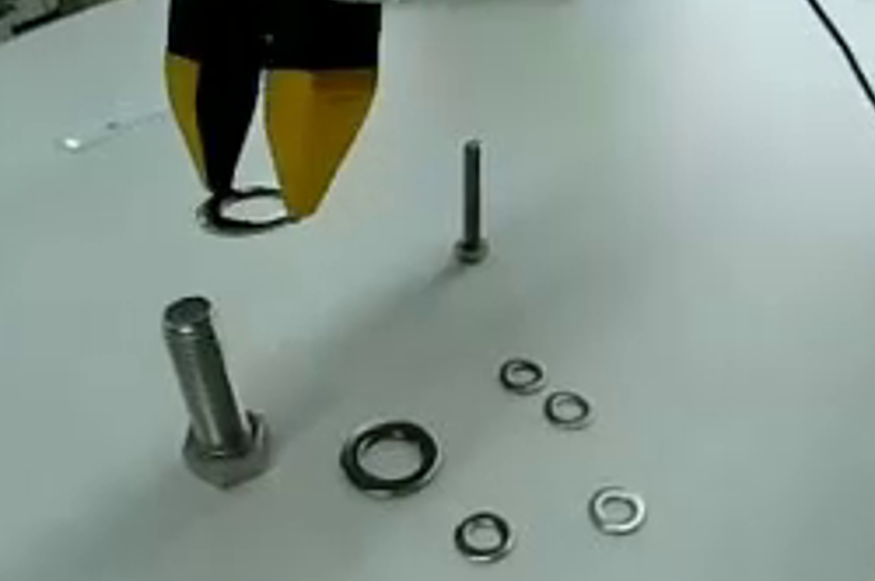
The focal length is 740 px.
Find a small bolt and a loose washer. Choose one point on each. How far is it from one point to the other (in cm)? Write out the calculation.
Small bolt: pixel (467, 201), depth ≈ 35.7 cm
Loose washer: pixel (386, 456), depth ≈ 27.1 cm
Offset in the image plane ≈ 11.9 cm
Depth offset = 35.7 - 27.1 = 8.6 cm
Distance = sqrt(offset in the image plane^2 + depth offset^2) = sqrt(11.9^2 + 8.6^2) = 14.7 cm
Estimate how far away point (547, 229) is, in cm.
39.8
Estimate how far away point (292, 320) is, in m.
0.34
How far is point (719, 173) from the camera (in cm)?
46.3
